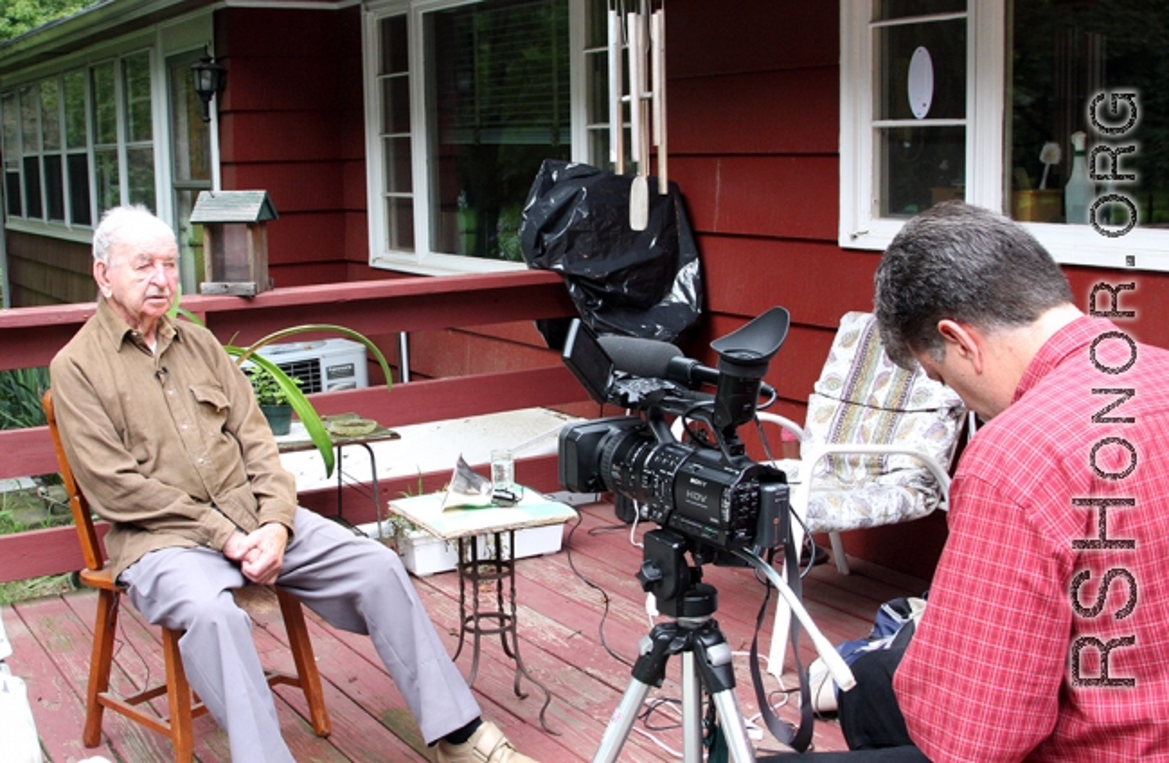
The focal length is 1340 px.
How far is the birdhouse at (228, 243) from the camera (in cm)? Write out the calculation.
Edges: (234, 190), (234, 296)
Physical size ≈ 31.7 cm
Apparent size = 296 − 190 = 106 px
Distance = focal length × physical size / apparent size = 1340 × 31.7 / 106 = 400.7 cm
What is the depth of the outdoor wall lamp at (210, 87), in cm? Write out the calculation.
Edges: (199, 57), (210, 120)
Physical size ≈ 31.7 cm
Apparent size = √((210 − 199)² + (120 − 57)²) = 64 px
Distance = focal length × physical size / apparent size = 1340 × 31.7 / 64 = 663.7 cm
